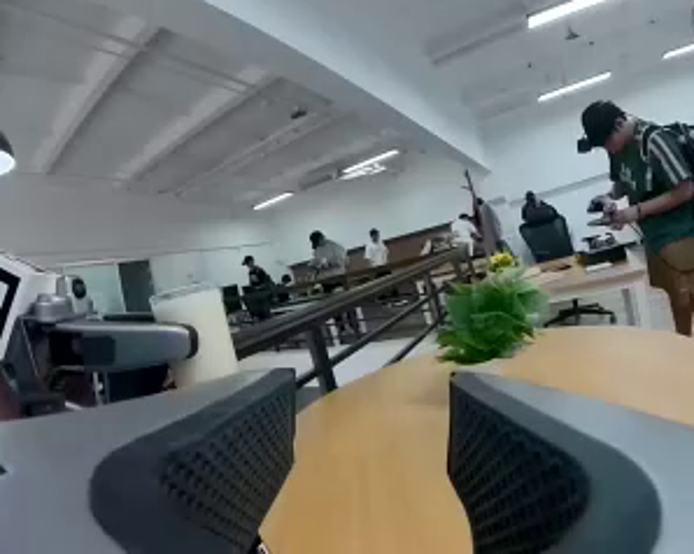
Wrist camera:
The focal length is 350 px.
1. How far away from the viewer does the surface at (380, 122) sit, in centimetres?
267.1 centimetres
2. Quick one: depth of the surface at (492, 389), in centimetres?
8.4 centimetres
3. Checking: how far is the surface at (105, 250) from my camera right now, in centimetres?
560.0 centimetres
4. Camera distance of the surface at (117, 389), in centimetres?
26.7 centimetres
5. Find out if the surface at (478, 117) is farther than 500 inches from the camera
No
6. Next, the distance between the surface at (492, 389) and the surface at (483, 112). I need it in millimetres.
6693 millimetres
